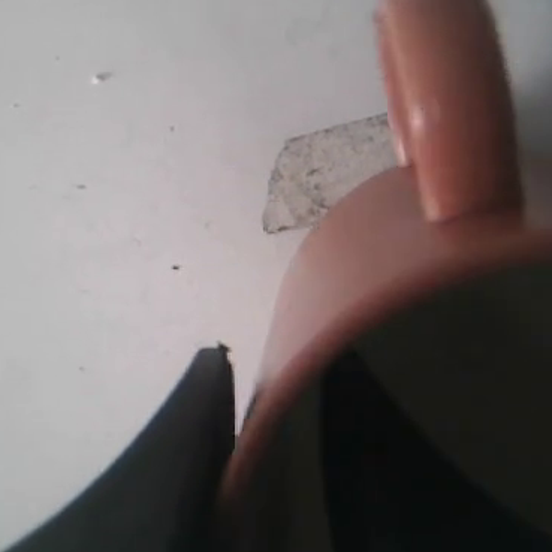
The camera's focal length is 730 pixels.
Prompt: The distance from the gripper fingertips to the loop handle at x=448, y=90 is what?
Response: 61 mm, roughly.

